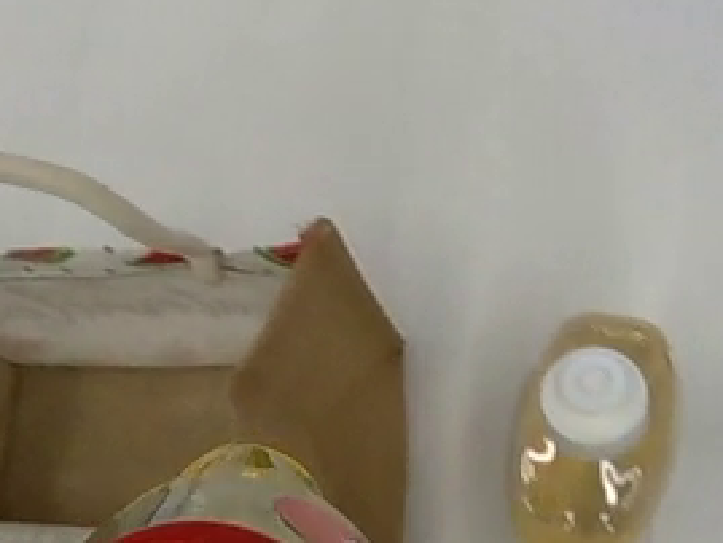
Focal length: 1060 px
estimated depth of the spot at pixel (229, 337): 491 mm.
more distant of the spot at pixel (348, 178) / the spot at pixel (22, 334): The spot at pixel (348, 178).
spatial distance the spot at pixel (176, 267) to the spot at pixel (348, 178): 183 mm.
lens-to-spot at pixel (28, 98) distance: 656 mm.
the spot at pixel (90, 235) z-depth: 601 mm.
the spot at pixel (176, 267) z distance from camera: 418 mm.
